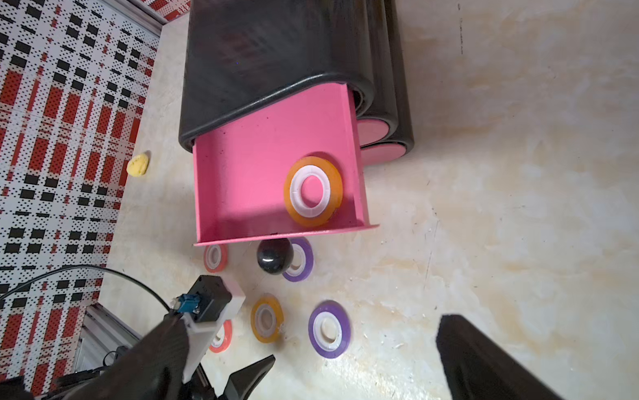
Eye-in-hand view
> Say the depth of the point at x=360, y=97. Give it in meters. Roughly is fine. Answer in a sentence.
The distance from the camera to the point at x=360, y=97 is 0.20 m.
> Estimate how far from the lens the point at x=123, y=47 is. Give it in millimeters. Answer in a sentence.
The range from the camera to the point at x=123, y=47 is 691 mm.
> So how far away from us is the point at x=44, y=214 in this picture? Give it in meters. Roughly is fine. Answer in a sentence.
From where the picture was taken, the point at x=44, y=214 is about 0.59 m away.
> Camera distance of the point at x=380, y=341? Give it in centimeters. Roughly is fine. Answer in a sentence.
The estimated depth of the point at x=380, y=341 from the camera is 31 cm.
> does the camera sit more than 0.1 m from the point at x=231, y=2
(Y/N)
Y
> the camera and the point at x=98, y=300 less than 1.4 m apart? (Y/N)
Y
